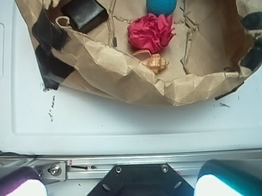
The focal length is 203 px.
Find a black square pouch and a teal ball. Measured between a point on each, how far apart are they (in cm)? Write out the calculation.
Black square pouch: pixel (85, 10), depth ≈ 26.1 cm
Teal ball: pixel (161, 0), depth ≈ 24.7 cm
Difference in the image plane ≈ 9.7 cm
Depth difference = 26.1 - 24.7 = 1.4 cm
Distance = sqrt(difference in the image plane^2 + depth difference^2) = sqrt(9.7^2 + 1.4^2) = 9.8 cm
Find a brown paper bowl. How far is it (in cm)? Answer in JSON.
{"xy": [113, 70], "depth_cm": 18.2}
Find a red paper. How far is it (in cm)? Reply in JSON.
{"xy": [150, 32], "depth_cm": 25.2}
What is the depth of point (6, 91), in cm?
28.0
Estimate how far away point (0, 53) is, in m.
0.28
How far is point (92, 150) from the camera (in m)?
0.28
